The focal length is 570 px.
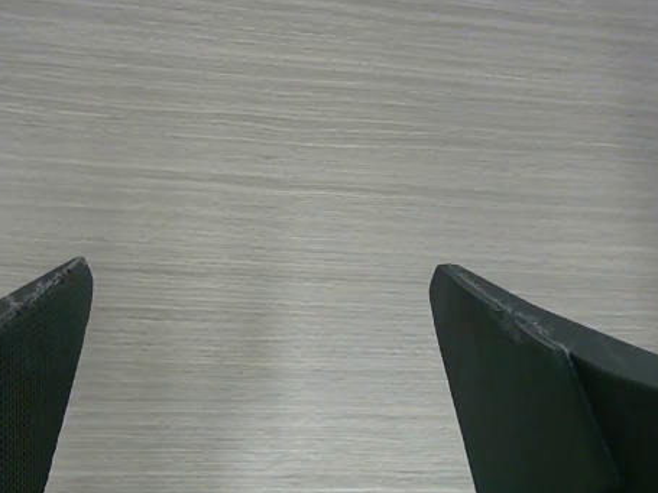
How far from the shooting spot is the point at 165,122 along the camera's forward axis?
386 mm

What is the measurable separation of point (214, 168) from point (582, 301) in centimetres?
28.0

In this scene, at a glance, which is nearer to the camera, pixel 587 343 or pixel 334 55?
pixel 587 343

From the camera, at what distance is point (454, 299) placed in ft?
0.46

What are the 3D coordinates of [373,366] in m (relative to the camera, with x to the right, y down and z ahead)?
(0.029, 0.079, 0.386)

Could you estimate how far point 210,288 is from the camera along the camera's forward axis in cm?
37.2

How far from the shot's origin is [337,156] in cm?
40.8

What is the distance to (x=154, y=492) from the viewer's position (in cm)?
34.4

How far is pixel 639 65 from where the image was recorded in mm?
480

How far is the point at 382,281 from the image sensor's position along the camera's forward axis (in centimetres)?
39.8

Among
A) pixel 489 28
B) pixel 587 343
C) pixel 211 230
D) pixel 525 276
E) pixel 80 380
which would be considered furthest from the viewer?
pixel 489 28

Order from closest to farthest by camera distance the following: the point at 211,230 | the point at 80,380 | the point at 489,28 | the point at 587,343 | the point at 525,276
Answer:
the point at 587,343 → the point at 80,380 → the point at 211,230 → the point at 525,276 → the point at 489,28

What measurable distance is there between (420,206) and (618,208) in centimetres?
15.8

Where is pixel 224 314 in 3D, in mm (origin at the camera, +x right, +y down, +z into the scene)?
(-69, 44, 371)

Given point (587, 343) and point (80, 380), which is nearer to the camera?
point (587, 343)

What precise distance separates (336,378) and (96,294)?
165 millimetres

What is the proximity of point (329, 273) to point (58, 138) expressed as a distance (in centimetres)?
20.7

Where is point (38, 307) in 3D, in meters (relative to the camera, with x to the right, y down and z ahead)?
(-0.060, 0.013, 0.113)

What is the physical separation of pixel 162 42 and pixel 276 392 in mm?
259

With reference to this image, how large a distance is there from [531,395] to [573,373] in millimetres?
15

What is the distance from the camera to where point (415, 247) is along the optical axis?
40.8 centimetres

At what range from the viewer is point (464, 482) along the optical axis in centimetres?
38.5

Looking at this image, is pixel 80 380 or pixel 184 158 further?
pixel 184 158
